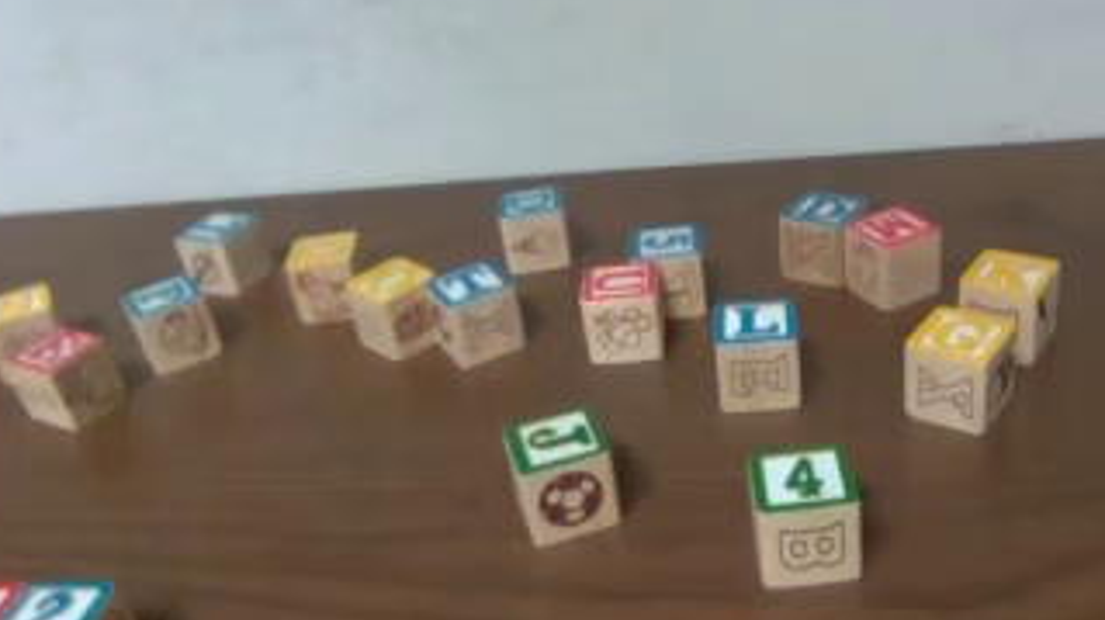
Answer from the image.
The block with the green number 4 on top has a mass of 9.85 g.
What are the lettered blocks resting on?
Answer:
A brown tabletop or similar flat surface
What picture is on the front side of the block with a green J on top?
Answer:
A soccer ball
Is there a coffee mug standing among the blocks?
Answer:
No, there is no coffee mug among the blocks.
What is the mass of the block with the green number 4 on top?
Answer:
9.85 g
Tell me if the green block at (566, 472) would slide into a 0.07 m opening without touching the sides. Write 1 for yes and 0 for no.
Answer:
1
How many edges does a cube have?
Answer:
A cube has 12 edges.
